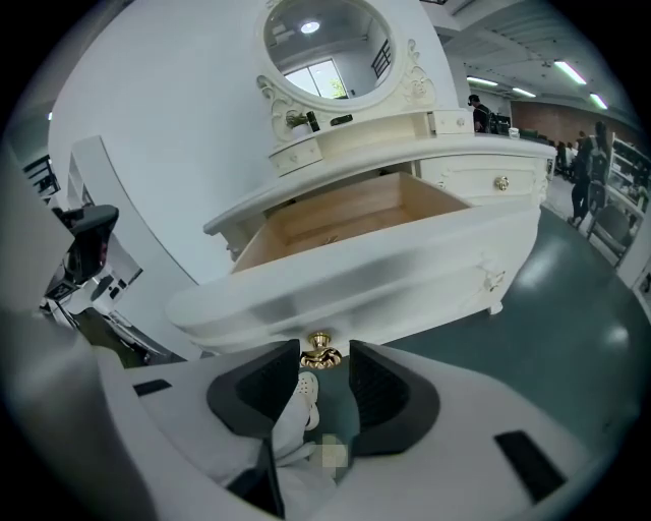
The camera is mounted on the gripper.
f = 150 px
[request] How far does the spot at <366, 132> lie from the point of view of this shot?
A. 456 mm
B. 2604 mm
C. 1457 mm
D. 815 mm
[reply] A. 456 mm
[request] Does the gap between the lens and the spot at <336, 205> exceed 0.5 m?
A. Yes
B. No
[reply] B. No
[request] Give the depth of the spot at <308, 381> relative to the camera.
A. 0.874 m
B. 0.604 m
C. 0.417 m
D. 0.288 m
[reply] B. 0.604 m
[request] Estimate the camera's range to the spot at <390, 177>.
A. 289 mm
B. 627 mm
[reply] A. 289 mm
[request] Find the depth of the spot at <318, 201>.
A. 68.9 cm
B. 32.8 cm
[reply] B. 32.8 cm
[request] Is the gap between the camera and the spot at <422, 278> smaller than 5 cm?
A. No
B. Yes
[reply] A. No
